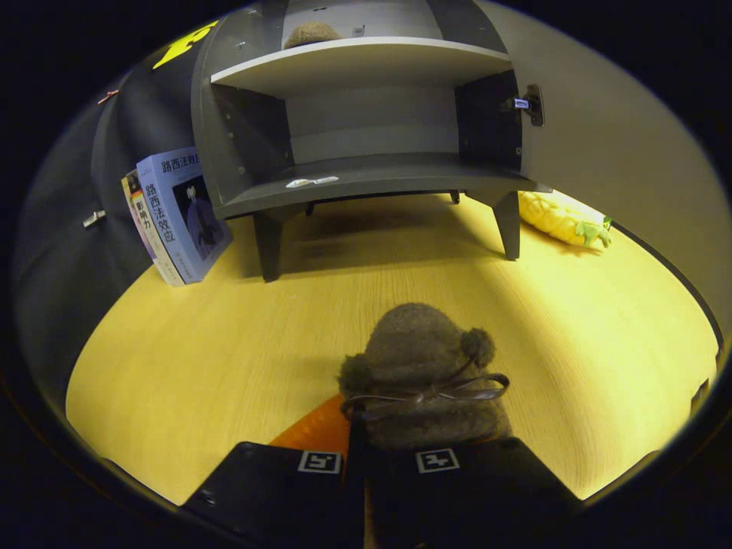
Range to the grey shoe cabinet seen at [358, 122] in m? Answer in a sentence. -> The depth is 0.414 m.
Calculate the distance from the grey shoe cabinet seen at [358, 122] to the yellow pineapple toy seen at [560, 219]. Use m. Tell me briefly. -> About 0.421 m, straight-line.
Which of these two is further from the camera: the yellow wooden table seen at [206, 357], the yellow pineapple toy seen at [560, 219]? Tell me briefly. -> Farther: the yellow pineapple toy
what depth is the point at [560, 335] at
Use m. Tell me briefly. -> Estimated at 0.183 m.
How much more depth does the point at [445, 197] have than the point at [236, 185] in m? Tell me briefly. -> Approximately 0.275 m.
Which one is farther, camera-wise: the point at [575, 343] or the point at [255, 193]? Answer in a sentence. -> The point at [255, 193] is the farther one.
